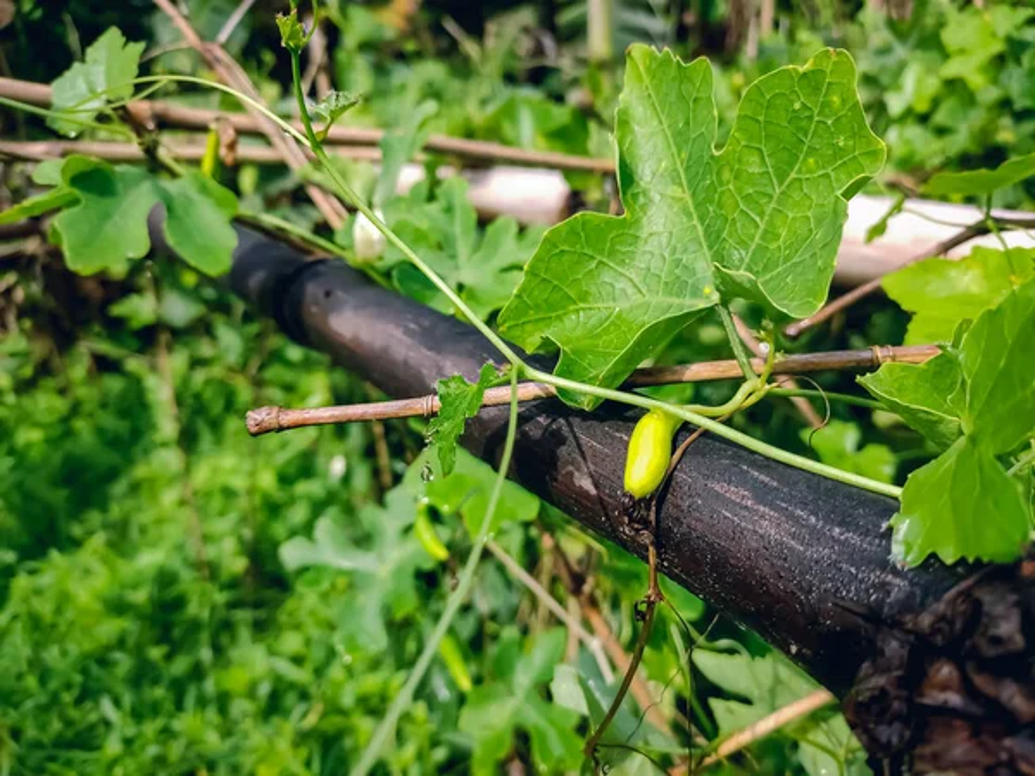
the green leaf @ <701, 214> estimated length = 9.5 cm.
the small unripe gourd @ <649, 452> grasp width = 0.9 cm.
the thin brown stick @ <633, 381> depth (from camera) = 26.3 cm.
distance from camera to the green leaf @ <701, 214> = 24.4 cm.
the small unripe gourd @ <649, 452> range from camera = 22.0 cm.
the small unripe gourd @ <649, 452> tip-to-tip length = 1.8 cm.
